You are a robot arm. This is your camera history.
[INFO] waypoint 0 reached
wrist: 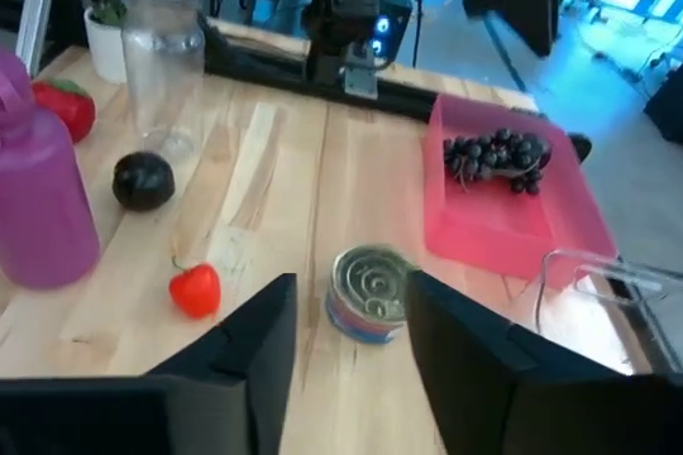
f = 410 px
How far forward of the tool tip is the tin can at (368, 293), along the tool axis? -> ~20.9cm
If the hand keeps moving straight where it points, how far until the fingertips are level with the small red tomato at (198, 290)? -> ~19.6cm
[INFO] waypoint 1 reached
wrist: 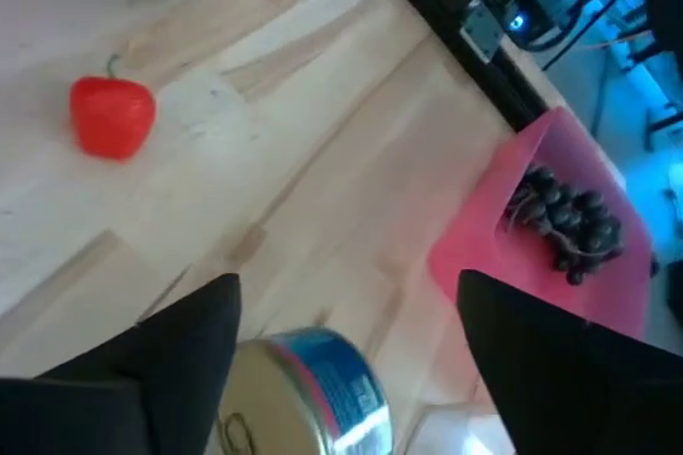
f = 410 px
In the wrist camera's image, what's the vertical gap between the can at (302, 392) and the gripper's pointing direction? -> Down by 5.8cm
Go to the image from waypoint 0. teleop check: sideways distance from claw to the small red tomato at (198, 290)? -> Left by 10.9cm
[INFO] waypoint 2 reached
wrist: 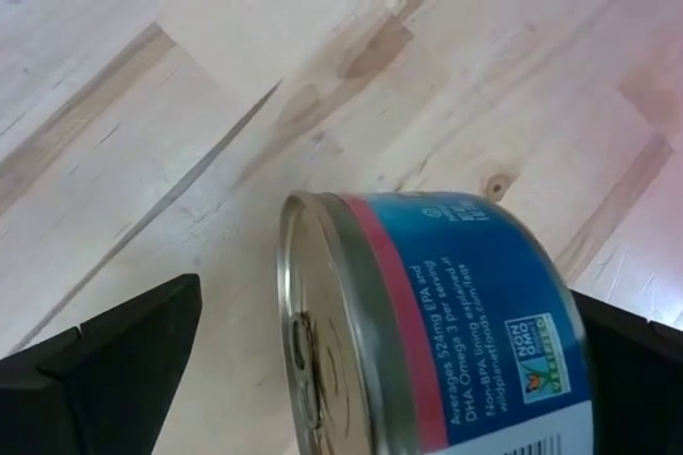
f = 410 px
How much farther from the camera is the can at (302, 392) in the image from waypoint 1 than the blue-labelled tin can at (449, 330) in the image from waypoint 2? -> 9.0cm
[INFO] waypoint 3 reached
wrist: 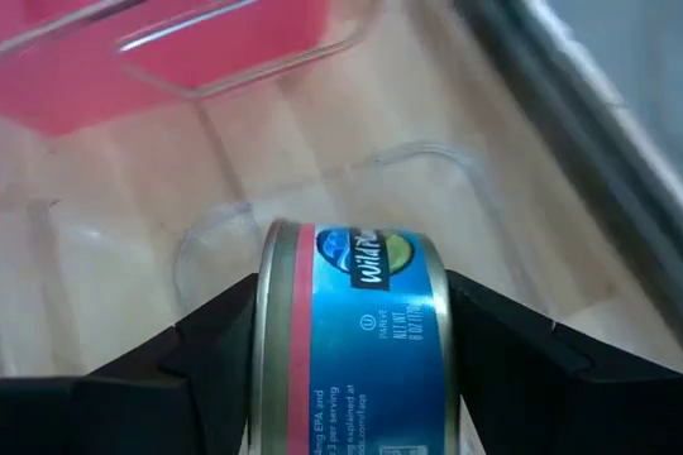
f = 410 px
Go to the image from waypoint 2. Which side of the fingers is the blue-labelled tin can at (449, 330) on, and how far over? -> Right by 1.0cm
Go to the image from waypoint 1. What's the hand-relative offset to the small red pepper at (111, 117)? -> Left by 11.4cm, then up by 3.4cm, then forward by 11.3cm
